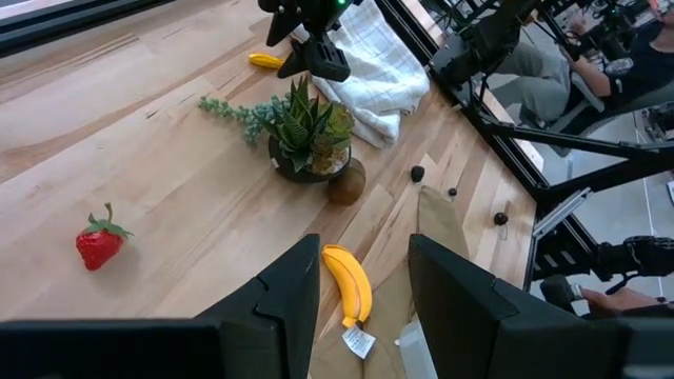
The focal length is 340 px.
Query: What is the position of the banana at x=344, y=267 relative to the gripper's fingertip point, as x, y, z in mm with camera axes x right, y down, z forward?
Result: (-3, 70, 294)
